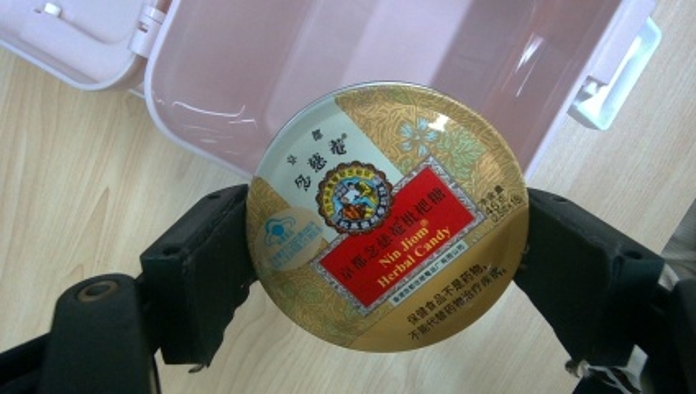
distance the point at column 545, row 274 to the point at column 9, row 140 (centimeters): 39.7
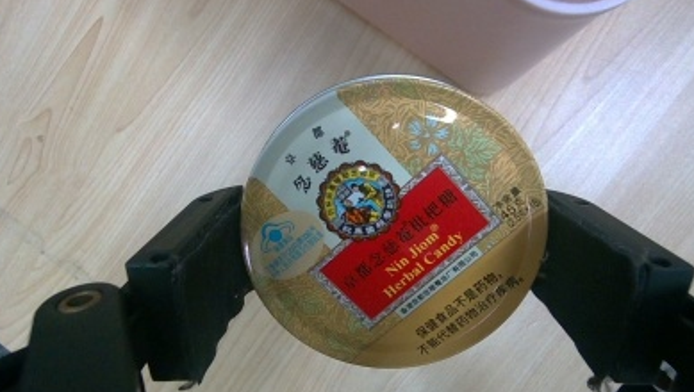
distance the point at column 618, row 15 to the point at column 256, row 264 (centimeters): 24.9
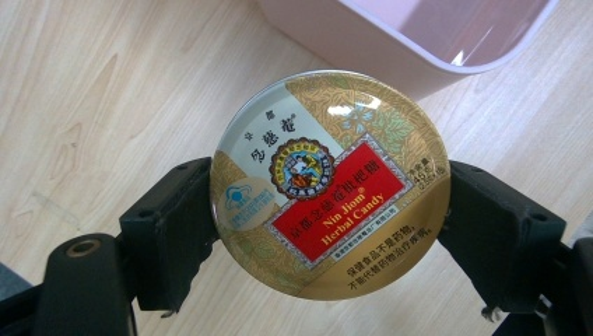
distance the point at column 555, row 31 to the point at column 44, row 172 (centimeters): 45.5
